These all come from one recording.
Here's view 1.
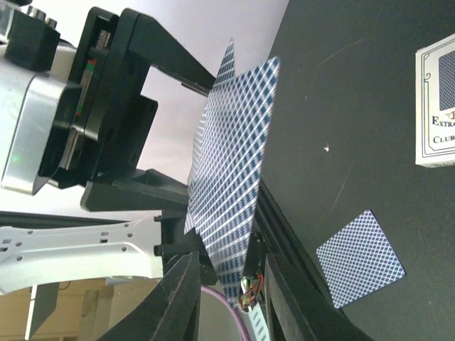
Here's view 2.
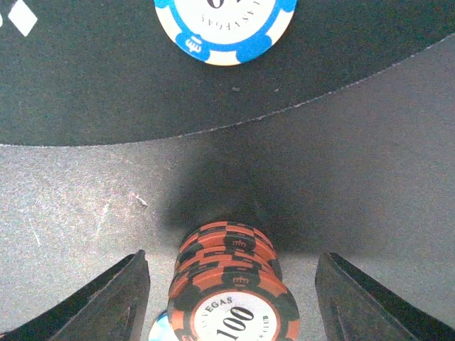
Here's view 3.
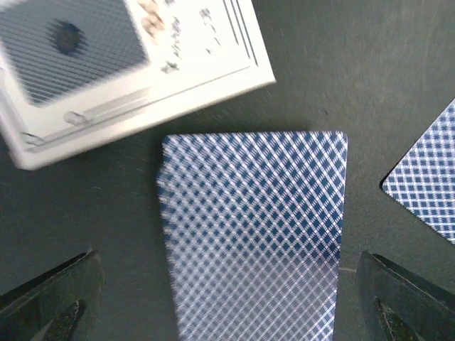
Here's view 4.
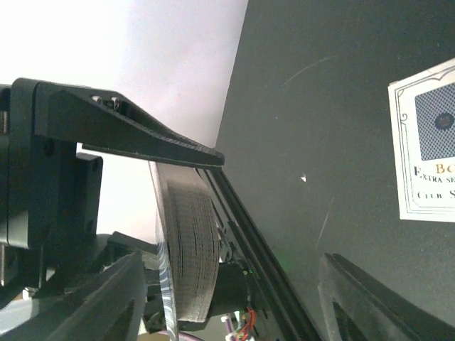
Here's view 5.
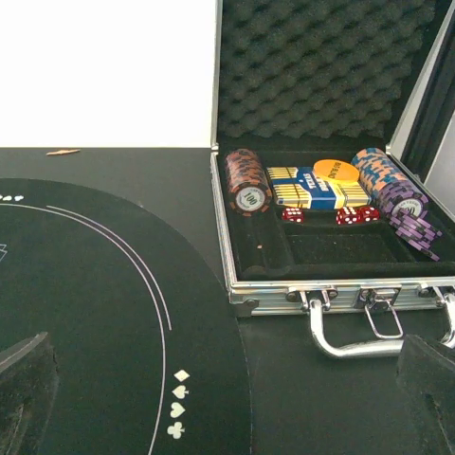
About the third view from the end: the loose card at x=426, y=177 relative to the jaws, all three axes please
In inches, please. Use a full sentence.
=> 3.2 inches right, 0.8 inches up and 1.2 inches forward to get there.
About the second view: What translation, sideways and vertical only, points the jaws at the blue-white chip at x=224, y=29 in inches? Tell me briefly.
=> It needs 0.1 inches left and 2.9 inches up.
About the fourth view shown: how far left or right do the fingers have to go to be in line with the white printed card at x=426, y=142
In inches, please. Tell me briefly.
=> For the white printed card at x=426, y=142: 4.5 inches right.
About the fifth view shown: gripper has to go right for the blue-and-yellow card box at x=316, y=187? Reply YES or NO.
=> YES
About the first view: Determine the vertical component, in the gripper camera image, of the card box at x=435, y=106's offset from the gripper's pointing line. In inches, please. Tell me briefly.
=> About 1.1 inches up.
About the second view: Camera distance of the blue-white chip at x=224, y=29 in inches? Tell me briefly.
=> Roughly 3.1 inches from the viewpoint.
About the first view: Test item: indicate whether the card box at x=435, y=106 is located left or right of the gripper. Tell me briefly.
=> From what I can see, right.
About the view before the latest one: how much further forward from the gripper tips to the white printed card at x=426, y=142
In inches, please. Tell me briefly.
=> Roughly 3.3 inches ahead of the tips.
